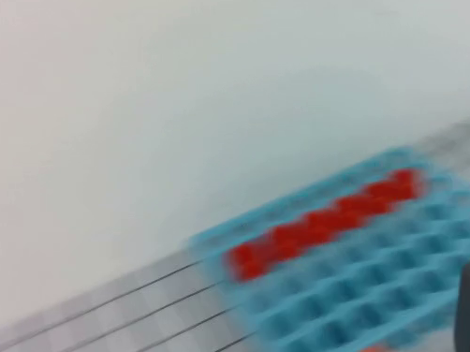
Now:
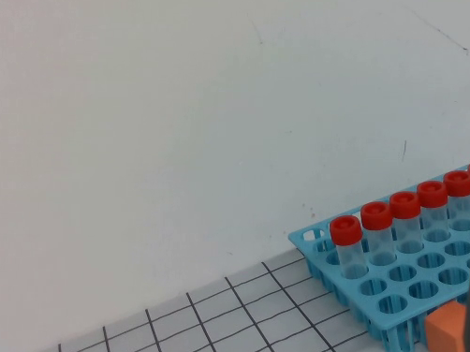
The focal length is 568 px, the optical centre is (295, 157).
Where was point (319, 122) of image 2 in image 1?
[227, 100]
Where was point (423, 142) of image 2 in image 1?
[351, 117]
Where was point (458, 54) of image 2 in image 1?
[396, 17]
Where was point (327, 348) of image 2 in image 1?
out of view
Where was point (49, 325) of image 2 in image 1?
out of view
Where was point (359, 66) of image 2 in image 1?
[278, 32]
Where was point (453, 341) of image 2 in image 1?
out of view
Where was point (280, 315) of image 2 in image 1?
[170, 338]
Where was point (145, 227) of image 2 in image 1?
[6, 231]
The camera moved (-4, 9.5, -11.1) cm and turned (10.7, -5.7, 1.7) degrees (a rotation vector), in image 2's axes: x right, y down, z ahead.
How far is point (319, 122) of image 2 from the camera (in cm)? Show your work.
Match in image 1: (227, 100)
Lens distortion: small
With the camera's turn undone = (227, 100) rotated by (-10.7, 5.7, -1.7) degrees = (284, 208)
Shift in y = 208 − 122 = 86 px
Pixels from centre = 208 − 157 = 51 px
Depth = (focal length × move down − pixels from centre × move ahead) / shift = (568 × 9.5 − 51 × (-11.1)) / 86 = (5396 − (-566.1)) / 86 = 5962.1 / 86 = 69.3 cm
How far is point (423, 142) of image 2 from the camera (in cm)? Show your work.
Match in image 1: (351, 117)
Lens distortion: small
With the camera's turn undone = (351, 117) rotated by (-10.7, 5.7, -1.7) degrees = (410, 221)
Shift in y = 221 − 142 = 79 px
Pixels from centre = 221 − 157 = 64 px
Depth = (focal length × move down − pixels from centre × move ahead) / shift = (568 × 9.5 − 64 × (-11.1)) / 79 = (5396 − (-710.4)) / 79 = 6106.4 / 79 = 77.3 cm
